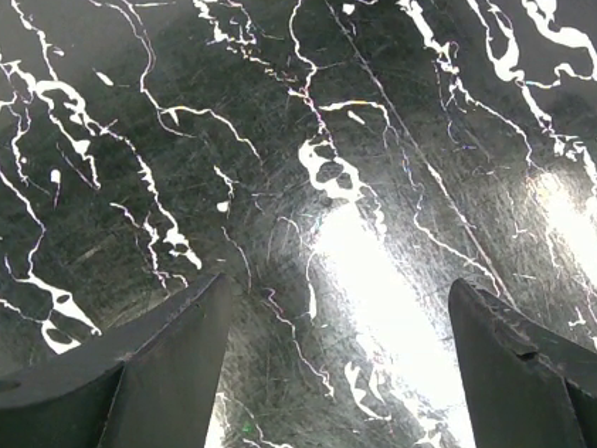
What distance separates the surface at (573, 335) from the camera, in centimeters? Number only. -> 31.7
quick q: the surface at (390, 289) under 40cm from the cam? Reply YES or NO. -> YES
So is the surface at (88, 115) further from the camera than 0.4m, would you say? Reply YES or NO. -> NO
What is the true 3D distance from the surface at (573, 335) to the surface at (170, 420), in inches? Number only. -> 11.2
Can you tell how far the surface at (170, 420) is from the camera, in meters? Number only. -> 0.105
